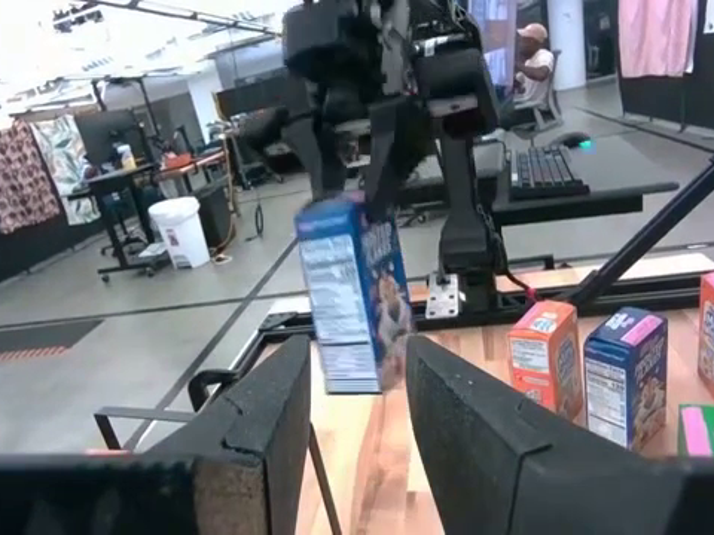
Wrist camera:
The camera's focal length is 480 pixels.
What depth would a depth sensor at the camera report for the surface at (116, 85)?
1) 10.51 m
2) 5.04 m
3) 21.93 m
2) 5.04 m
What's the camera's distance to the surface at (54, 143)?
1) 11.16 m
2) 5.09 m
2) 5.09 m
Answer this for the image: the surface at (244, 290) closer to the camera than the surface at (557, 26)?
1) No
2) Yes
2) Yes
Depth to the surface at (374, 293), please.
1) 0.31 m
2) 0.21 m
1) 0.31 m
